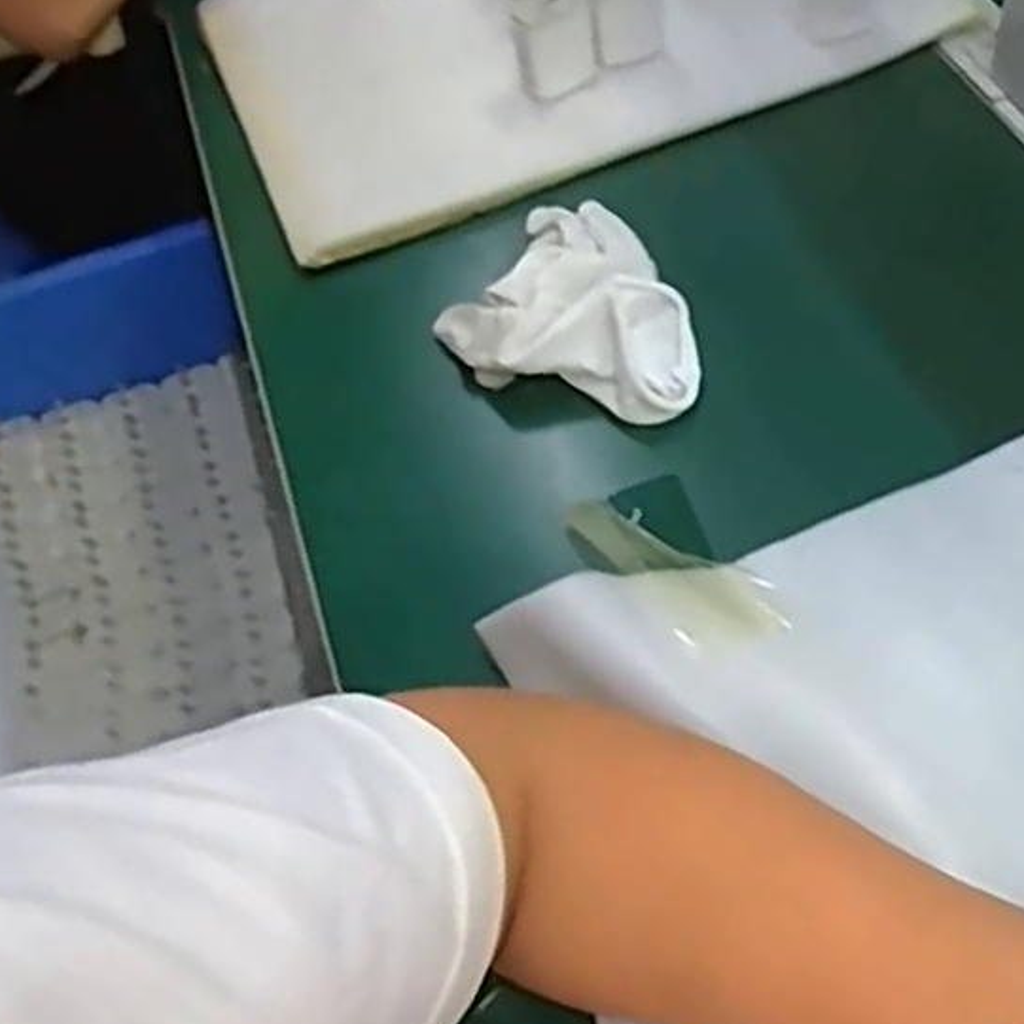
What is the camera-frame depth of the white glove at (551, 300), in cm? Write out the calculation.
Edge pixels: (515, 264), (685, 413)
Physical size across the line of sight ≈ 10.5 cm
Size in pixels = √((685 - 515)² + (413 - 264)²) = 226 px
Focal length ≈ 1170 px
Depth = focal length · physical size / size in pixels = 1170 · 10.5 / 226 = 54.4 cm
